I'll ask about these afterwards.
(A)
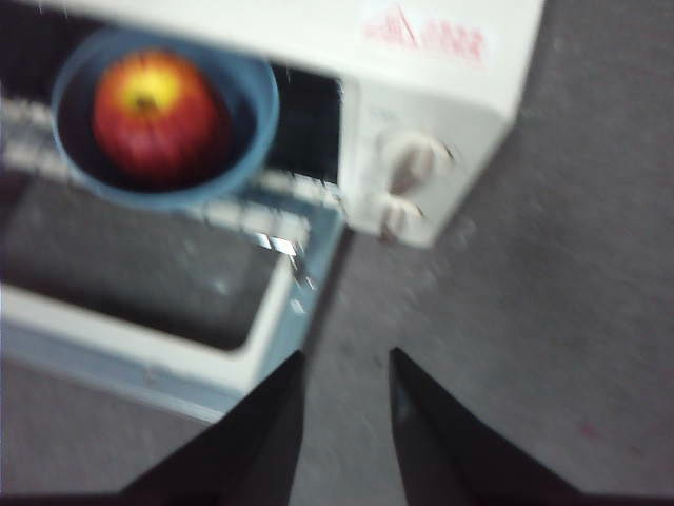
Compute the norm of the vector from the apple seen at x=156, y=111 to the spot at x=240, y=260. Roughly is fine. Estimated: 0.15 m.
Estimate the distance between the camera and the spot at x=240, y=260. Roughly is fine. That's 0.37 m.
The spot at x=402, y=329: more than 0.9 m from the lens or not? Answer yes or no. no
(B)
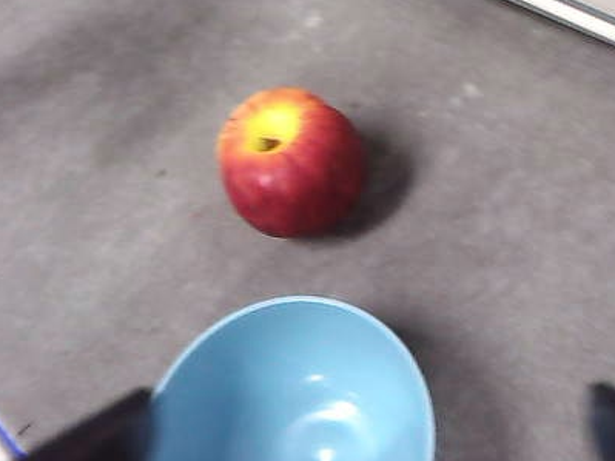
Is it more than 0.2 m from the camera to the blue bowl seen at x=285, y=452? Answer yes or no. yes
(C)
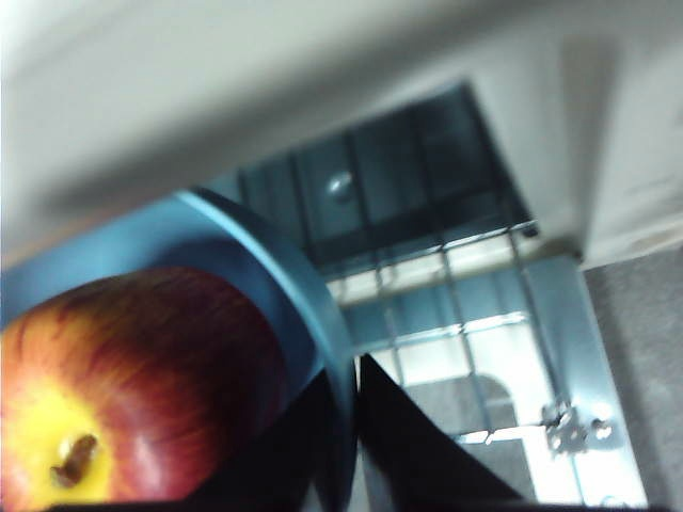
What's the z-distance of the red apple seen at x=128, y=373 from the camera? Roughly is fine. Close to 0.09 m.
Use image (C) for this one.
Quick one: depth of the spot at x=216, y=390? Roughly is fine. Estimated at 0.10 m.
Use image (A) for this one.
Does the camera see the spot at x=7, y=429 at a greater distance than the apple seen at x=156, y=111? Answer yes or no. yes
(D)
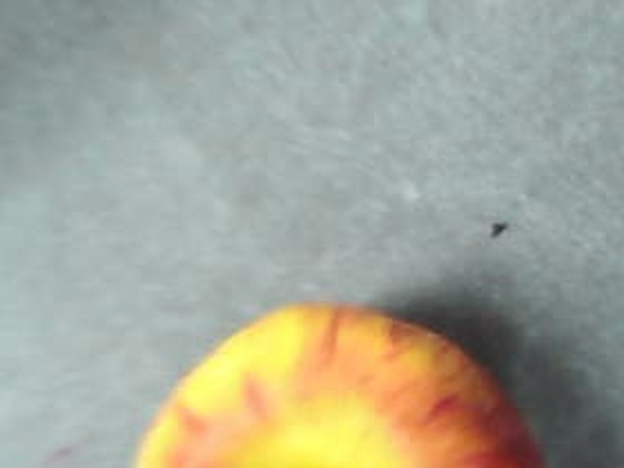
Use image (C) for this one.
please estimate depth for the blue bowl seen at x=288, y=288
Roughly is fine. About 0.09 m.
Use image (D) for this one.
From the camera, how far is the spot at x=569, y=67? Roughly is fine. Roughly 0.22 m.
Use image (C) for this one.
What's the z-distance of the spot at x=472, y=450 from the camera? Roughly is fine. Depth: 0.21 m.
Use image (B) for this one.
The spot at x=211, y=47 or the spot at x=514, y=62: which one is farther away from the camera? It would be the spot at x=211, y=47.
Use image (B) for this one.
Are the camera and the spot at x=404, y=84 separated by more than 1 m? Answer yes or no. no
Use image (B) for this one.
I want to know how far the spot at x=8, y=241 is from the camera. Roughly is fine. Roughly 0.44 m from the viewpoint.
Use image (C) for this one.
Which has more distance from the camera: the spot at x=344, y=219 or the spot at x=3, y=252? The farther one is the spot at x=344, y=219.
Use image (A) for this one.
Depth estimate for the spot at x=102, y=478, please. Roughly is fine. Depth: 0.32 m.
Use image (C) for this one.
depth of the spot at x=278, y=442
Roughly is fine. 0.08 m.
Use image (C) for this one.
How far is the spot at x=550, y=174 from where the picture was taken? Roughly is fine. Roughly 0.08 m from the viewpoint.
